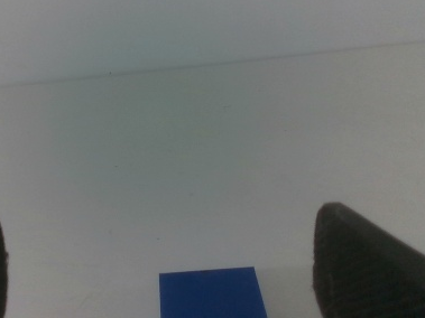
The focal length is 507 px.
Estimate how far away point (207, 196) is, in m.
0.41
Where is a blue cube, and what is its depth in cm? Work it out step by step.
Pixel: (212, 291)
Edge pixels: (159, 292), (260, 292)
Apparent size = 260 − 159 = 101 px
Physical size ≈ 5.1 cm
Distance from the camera = focal length × physical size ÷ apparent size = 507 × 5.1 ÷ 101 = 25.6 cm
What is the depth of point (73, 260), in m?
0.36
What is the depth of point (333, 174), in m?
0.42
